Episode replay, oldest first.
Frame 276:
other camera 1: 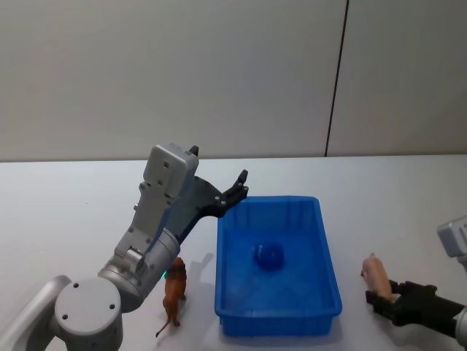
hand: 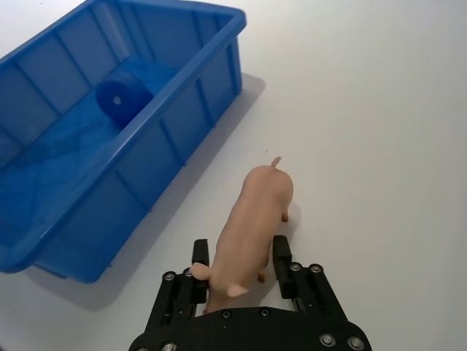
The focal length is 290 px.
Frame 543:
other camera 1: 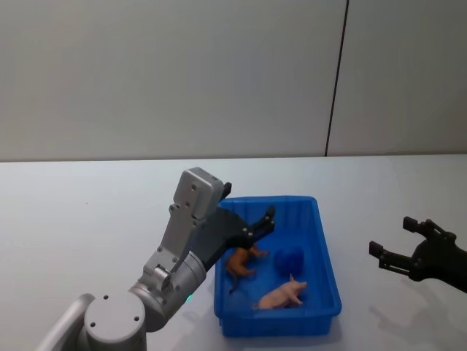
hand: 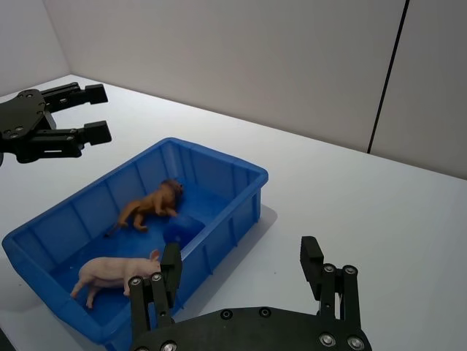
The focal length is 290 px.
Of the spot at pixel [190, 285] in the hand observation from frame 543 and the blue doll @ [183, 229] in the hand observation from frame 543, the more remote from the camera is the blue doll @ [183, 229] in the hand observation from frame 543.
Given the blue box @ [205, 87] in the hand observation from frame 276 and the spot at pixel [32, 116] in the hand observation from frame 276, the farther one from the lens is the spot at pixel [32, 116] in the hand observation from frame 276.
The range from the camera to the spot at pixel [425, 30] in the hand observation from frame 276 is 0.30 metres.
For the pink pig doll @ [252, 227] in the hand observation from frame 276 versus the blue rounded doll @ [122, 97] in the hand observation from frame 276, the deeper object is the blue rounded doll.
